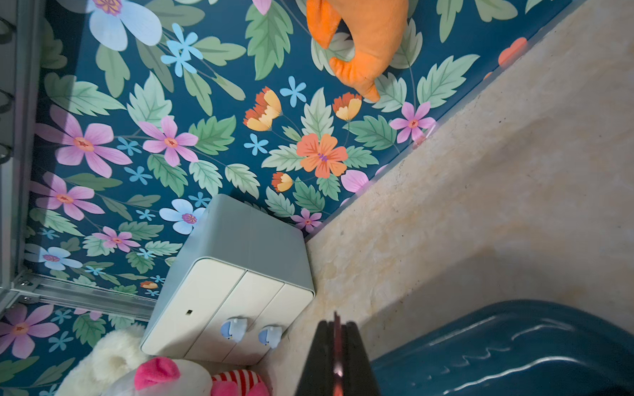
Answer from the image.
Let me know the depth of pixel (148, 290).
A) 33.4 centimeters
B) 61.5 centimeters
C) 113.6 centimeters
B
Let me know the depth of pixel (568, 260).
A) 14.8 centimeters
B) 6.9 centimeters
A
Let me know the depth of pixel (609, 113).
A) 16.3 centimeters
B) 8.8 centimeters
C) 30.1 centimeters
D) 55.7 centimeters
A
Let me know the depth of pixel (476, 46).
A) 26.3 centimeters
B) 52.2 centimeters
C) 6.7 centimeters
D) 13.3 centimeters
A
